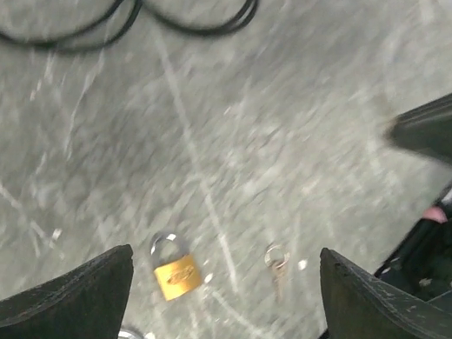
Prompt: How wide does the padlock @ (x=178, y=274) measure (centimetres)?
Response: 4 centimetres

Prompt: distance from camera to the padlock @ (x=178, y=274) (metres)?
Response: 0.35 metres

